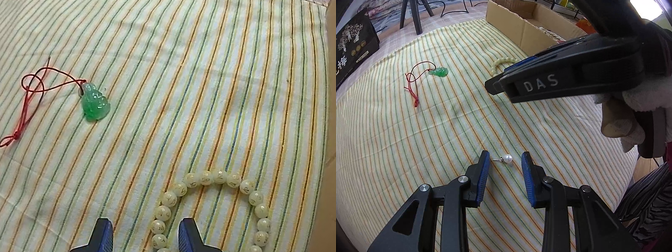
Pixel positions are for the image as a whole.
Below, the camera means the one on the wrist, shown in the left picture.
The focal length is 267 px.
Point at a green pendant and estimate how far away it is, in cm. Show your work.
Location: (94, 104)
Opposite edges: (81, 104), (108, 99)
Size in the image = sqrt((108 - 81)**2 + (104 - 99)**2) = 27 px
Real size ~ 1.8 cm
Distance from the camera = focal length * real size / size in the image = 267 * 1.8 / 27 = 17.8 cm
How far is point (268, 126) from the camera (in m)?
0.142
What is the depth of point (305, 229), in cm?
11.8
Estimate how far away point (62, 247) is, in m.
0.134
